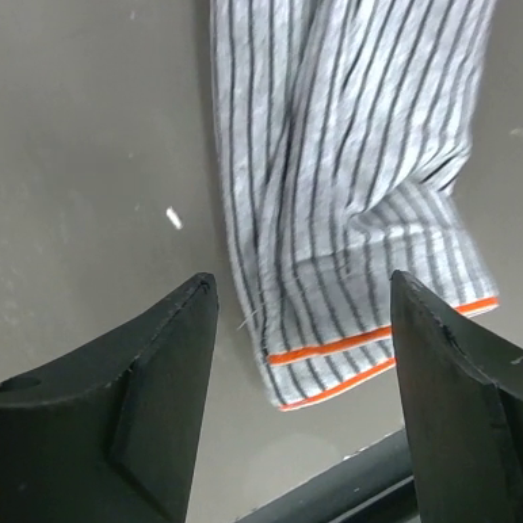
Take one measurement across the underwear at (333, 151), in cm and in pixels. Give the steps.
Real span ≈ 8.4 cm
Edge pixels: (217, 151), (469, 151)
Apparent span = 469 - 217 = 252 px
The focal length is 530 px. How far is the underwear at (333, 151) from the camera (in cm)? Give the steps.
Depth = focal length × real span / apparent span = 530 × 8.4 / 252 = 17.7 cm
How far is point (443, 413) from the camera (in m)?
0.092
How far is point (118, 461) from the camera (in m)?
0.073
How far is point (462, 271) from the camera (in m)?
0.162
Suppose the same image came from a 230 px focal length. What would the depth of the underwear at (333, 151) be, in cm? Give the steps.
Depth = focal length × real span / apparent span = 230 × 8.4 / 252 = 7.7 cm
